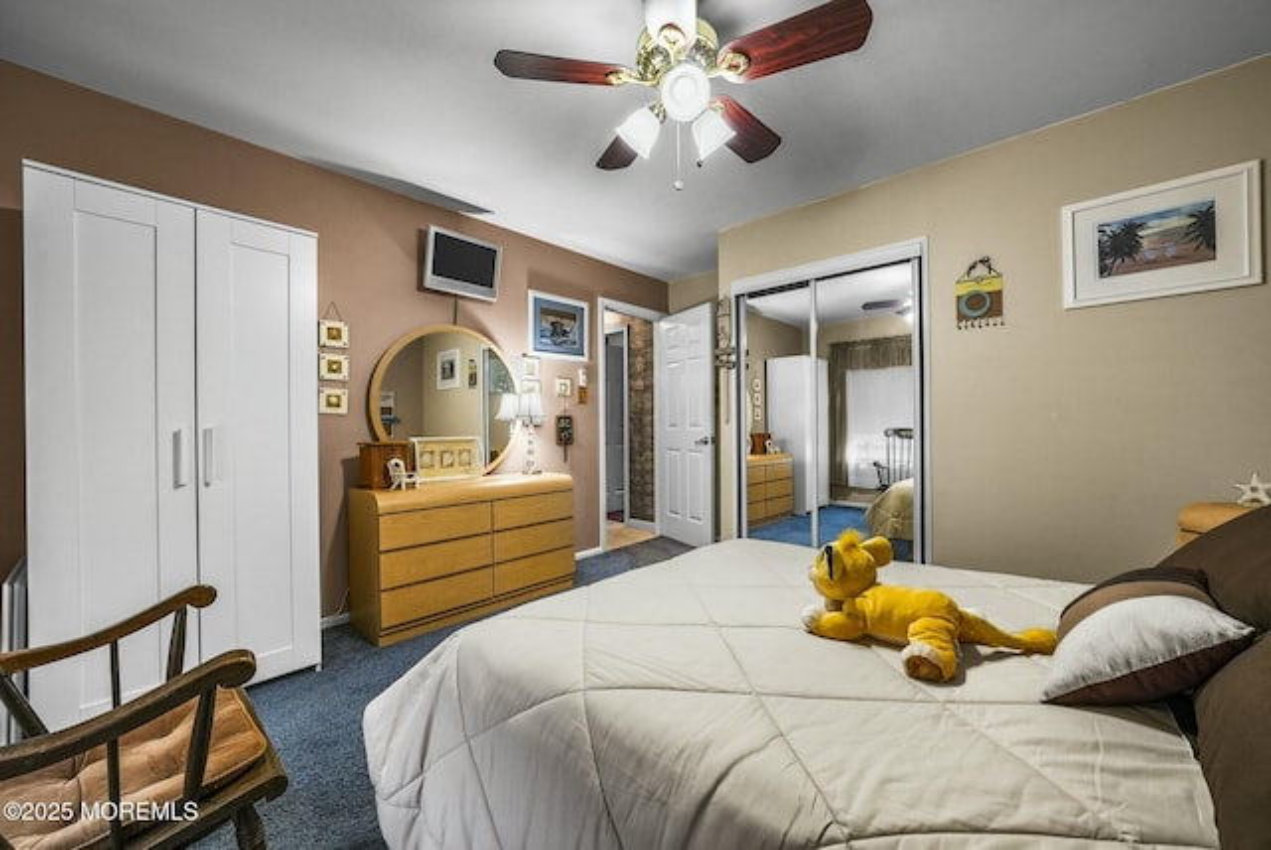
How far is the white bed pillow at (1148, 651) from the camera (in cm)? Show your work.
Edges: (1051, 656), (1250, 642)
Real span ≈ 34.6 cm
Span in the image = √((1250 − 1051)² + (656 − 642)²) = 199 px
Focal length ≈ 500 px
Depth = focal length × real span / span in the image = 500 × 34.6 / 199 = 86.9 cm
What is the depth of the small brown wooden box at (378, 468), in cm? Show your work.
Edges: (357, 465), (411, 465)
Real span ≈ 31.6 cm
Span in the image = 411 − 357 = 54 px
Depth = focal length × real span / span in the image = 500 × 31.6 / 54 = 292.6 cm
